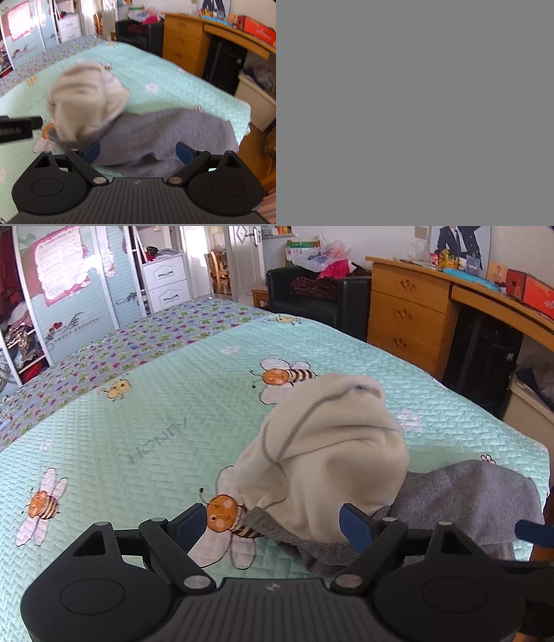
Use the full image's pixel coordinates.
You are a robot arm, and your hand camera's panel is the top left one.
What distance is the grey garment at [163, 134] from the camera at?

20 cm, roughly.

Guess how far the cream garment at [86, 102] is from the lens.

Approximately 19 cm.

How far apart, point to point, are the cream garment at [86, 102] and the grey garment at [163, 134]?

Estimated: 13 cm.

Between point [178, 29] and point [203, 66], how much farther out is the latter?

Close to 15 cm.

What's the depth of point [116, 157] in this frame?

I'd estimate 19 cm.

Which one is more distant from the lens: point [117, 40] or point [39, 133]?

Looks like point [117, 40].

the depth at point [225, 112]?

Around 29 cm.

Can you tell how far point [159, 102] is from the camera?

33 cm, roughly.

